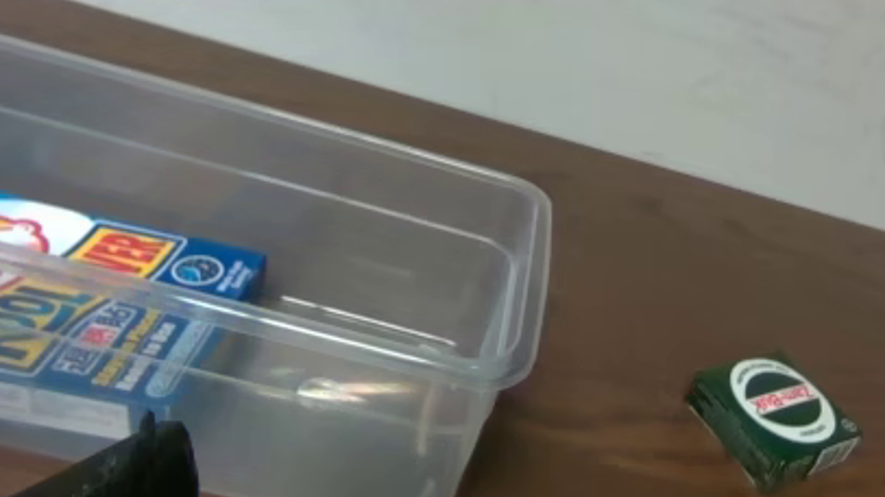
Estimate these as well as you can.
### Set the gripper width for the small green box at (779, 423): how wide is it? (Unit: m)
The width across the small green box at (779, 423) works out to 0.066 m.

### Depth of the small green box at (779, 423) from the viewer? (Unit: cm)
Measured from the camera, the small green box at (779, 423) is 34.2 cm away.

